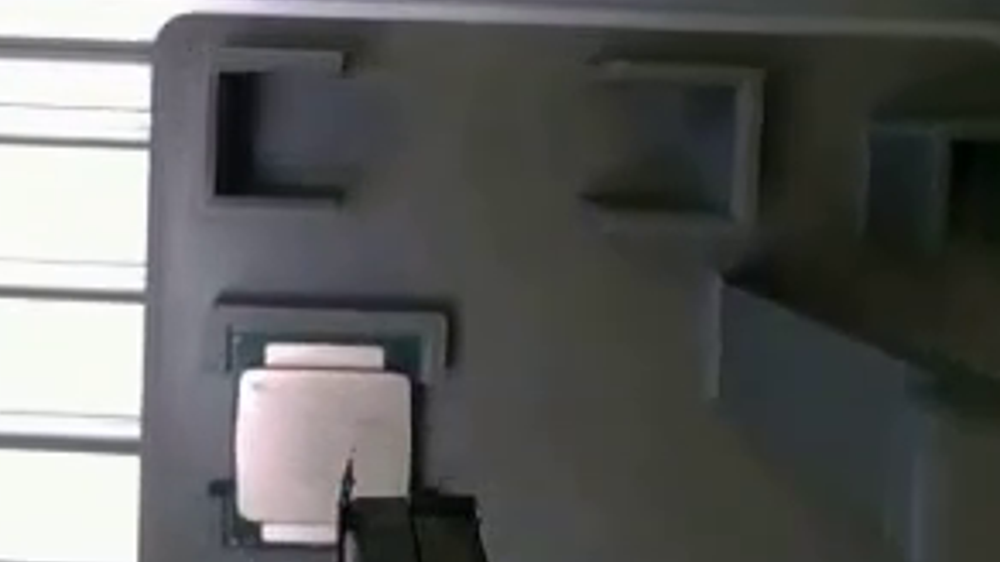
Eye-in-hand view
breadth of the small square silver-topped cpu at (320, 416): 4.2 centimeters
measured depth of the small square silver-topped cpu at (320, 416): 32.6 centimeters
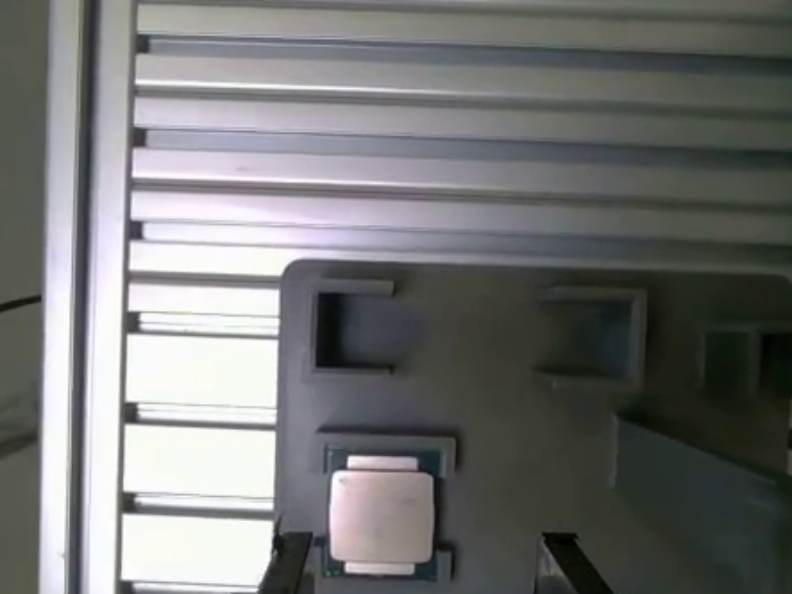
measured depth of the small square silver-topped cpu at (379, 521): 28.6 centimeters
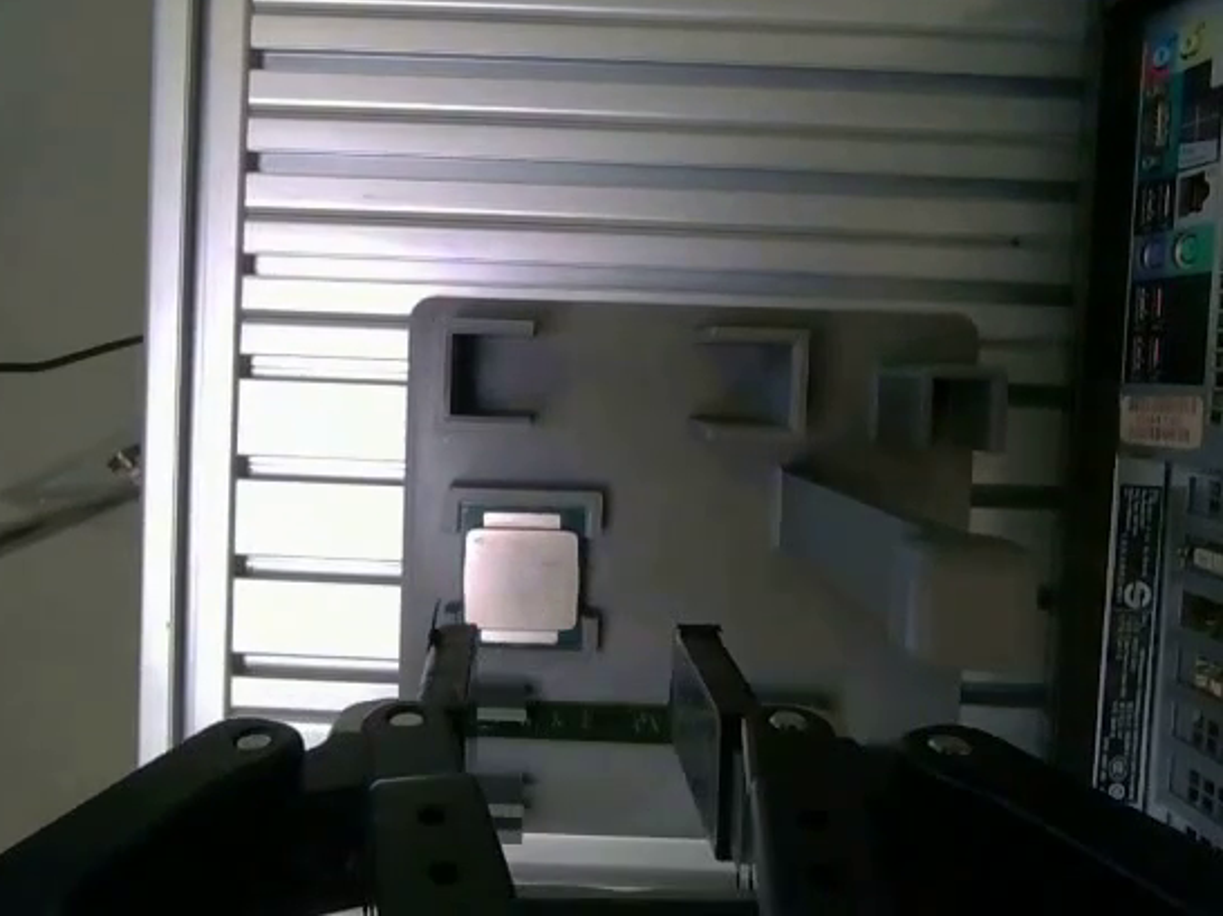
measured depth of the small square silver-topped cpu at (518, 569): 32.6 centimeters
